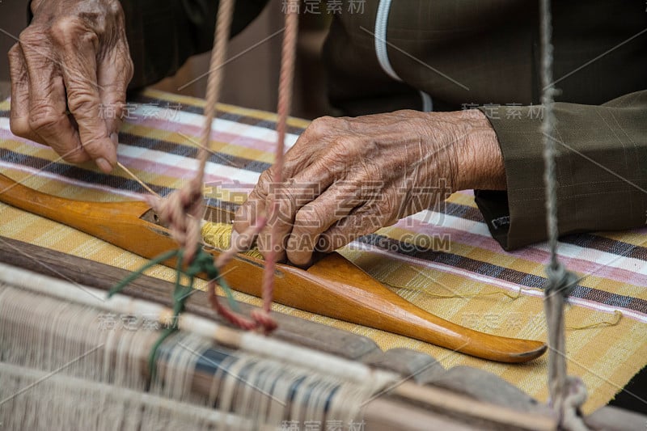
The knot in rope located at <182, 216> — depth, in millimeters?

Around 671mm.

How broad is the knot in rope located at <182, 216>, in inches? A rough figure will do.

Around 1in.

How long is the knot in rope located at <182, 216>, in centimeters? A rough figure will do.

Around 4cm.

